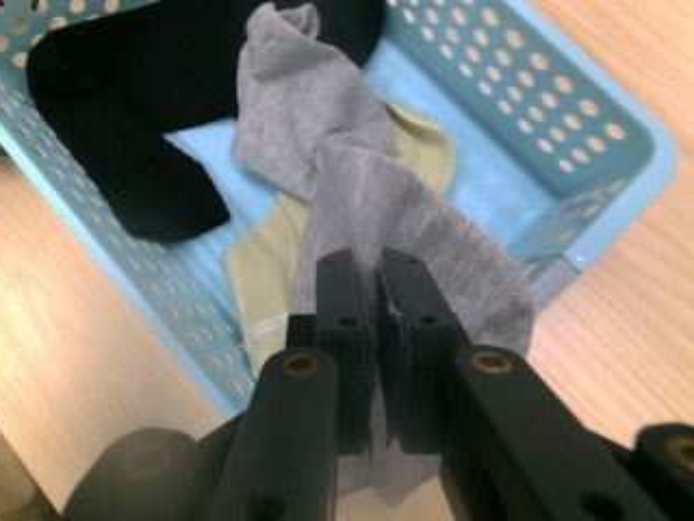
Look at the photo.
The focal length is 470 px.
[request] What distance is the blue basket located at x=614, y=131 from the camera at in inches? Just the number.
[reply] 8.2
[request] Of the grey sock located at x=408, y=229 and the pale yellow sock located at x=267, y=261, which sits deeper in the scene?
[reply] pale yellow sock
[request] quick q: the spot at pixel x=168, y=192 under 6 inches from the cam?
[reply] Nope
[request] From the camera's point of view, how much farther is the black sock located at x=126, y=131 than the spot at pixel x=426, y=402 in inches? Just the number.
[reply] 7.7
[request] What's the depth to the spot at pixel x=330, y=311 in inches? Just the number.
[reply] 3.2
[request] Of the spot at pixel x=352, y=248 and the spot at pixel x=61, y=428, which has the smaller depth?
[reply] spot at pixel x=352, y=248
[request] Please determine whether the spot at pixel x=289, y=396 is closer to the camera than the spot at pixel x=248, y=66.
[reply] Yep
[request] Estimate the true distance between the blue basket located at x=614, y=131 and the black sock located at x=126, y=131. Report lengths in inches. Just the number.
[reply] 10.1
